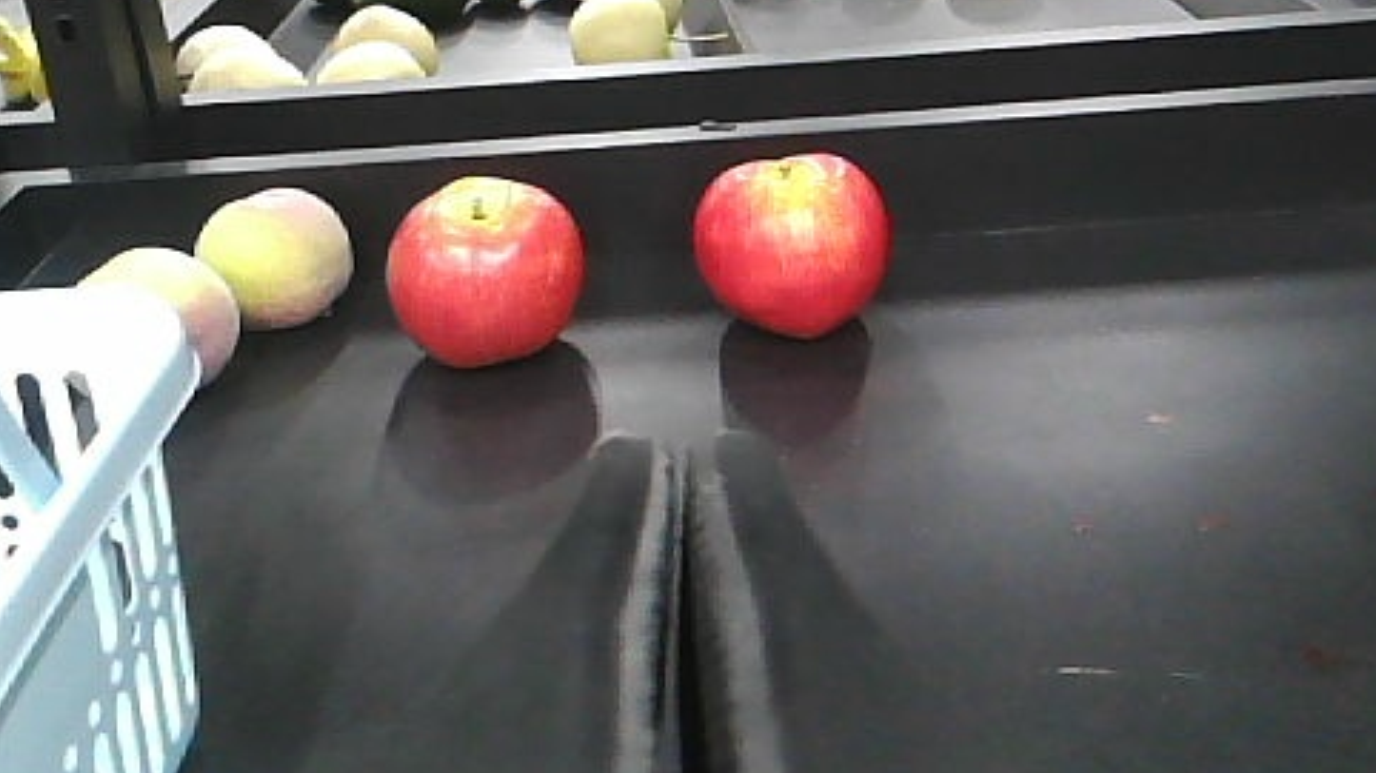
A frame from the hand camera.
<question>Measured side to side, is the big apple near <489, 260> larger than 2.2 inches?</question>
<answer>Yes.</answer>
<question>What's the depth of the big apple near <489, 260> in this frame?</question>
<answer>~26 inches.</answer>
